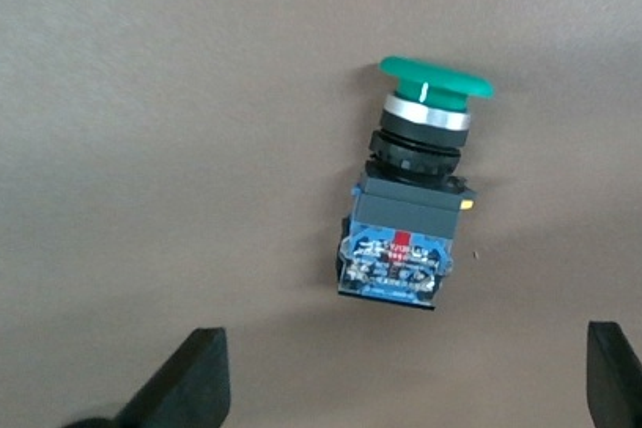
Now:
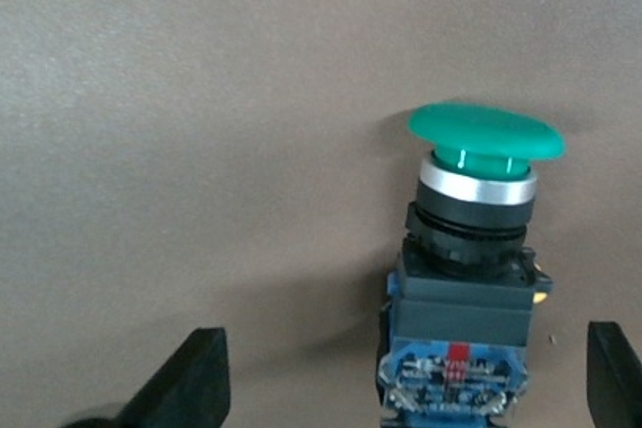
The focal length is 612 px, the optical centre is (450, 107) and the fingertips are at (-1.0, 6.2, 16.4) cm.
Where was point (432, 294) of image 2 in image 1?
[386, 192]
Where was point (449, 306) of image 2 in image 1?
[398, 202]
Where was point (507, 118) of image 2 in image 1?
[454, 71]
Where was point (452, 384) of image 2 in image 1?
[395, 263]
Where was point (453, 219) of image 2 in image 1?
[407, 136]
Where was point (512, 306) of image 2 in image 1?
[445, 207]
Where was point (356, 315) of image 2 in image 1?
[324, 221]
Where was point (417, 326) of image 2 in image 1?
[373, 215]
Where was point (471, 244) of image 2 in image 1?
[418, 156]
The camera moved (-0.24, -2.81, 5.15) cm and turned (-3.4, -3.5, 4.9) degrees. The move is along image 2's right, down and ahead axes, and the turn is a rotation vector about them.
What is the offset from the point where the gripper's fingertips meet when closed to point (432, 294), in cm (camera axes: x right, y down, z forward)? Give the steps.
In image 1: (386, 192)
Lens distortion: small
Without the rotation = (386, 192) rotated by (3.4, 3.5, -4.9) degrees = (430, 158)
Parallax in y = 158 - 294 = -136 px
Pixels from centre = 158 - 107 = 51 px
Depth = (focal length * move down - pixels from centre * move ahead) / parallax = (612 * (-2.81) - 51 * 5.15) / (-136) = (-1719.72 - 262.65) / (-136) = -1982.37 / (-136) = 14.6 cm
Right of the camera = (x - centre x) * depth / focal length = (432 - 450) * 14.6 / 612 = -0.4 cm
Down from the camera = (y - centre y) * depth / focal length = (294 - 107) * 14.6 / 612 = 4.5 cm
Offset = (right, down, depth) - fingertips = (-0.4, 4.5, 14.6) - (-1.0, 6.2, 16.4) = (0.6, -1.7, -1.8) cm
Between the fingers? no
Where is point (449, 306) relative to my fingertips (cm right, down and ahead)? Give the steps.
In image 1: (398, 202)
Lens distortion: small
Without the rotation = (398, 202) rotated by (3.4, 3.5, -4.9) degrees = (442, 167)
Parallax in y = 167 - 306 = -139 px
Pixels from centre = 167 - 107 = 60 px
Depth = (focal length * move down - pixels from centre * move ahead) / parallax = (612 * (-2.81) - 60 * 5.15) / (-139) = (-1719.72 - 309) / (-139) = -2028.72 / (-139) = 14.6 cm
Right of the camera = (x - centre x) * depth / focal length = (449 - 450) * 14.6 / 612 = 0.0 cm
Down from the camera = (y - centre y) * depth / focal length = (306 - 107) * 14.6 / 612 = 4.7 cm
Offset = (right, down, depth) - fingertips = (0.0, 4.7, 14.6) - (-1.0, 6.2, 16.4) = (1.0, -1.5, -1.8) cm
Between the fingers? maybe
